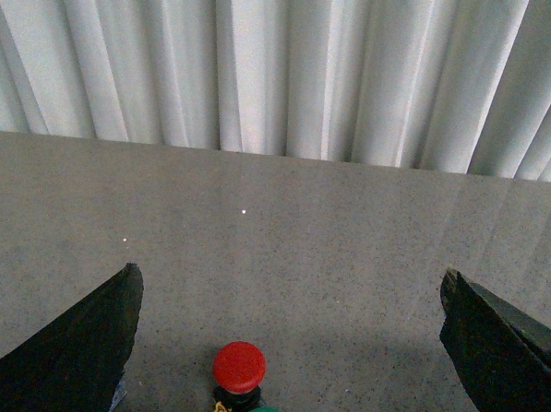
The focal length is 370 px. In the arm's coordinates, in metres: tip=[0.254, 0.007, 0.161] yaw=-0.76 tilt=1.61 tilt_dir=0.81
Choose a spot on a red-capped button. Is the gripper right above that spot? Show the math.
Red-capped button: at (239, 366)
Spot straight below the gripper: below the image
Error right in the image ≈ -0.015 m
Error up in the image ≈ 0.096 m
Image right, in the arm's axes = (cos(yaw), sin(yaw)) = (cos(-0.76), sin(-0.76)) = (0.725, -0.689)
Image up, in the arm's axes = (-sin(yaw), cos(yaw)) = (0.689, 0.725)
Move = error right × image right + error up × image up = -0.015 × (0.725, -0.689) + 0.096 × (0.689, 0.725) = (0.055, 0.080) m
Goal = tip + move = (0.254, 0.007) + (0.055, 0.080) = (0.309, 0.087) m
Distance to move = √(0.055² + 0.080²) = 0.097 m
Lined up (within 0.02 m)? 0.097 ≥ 0.02, so no
